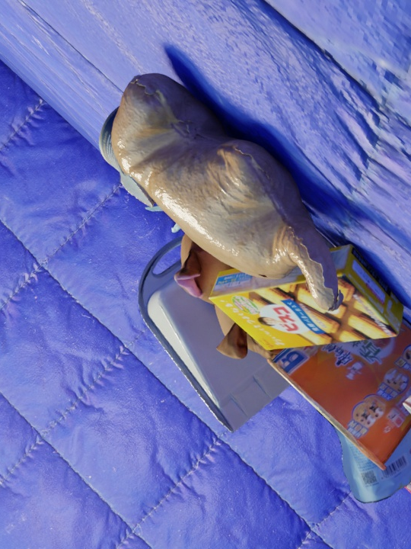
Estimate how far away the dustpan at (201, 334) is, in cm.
99.7
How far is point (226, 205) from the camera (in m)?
0.463
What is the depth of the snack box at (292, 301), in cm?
58.0
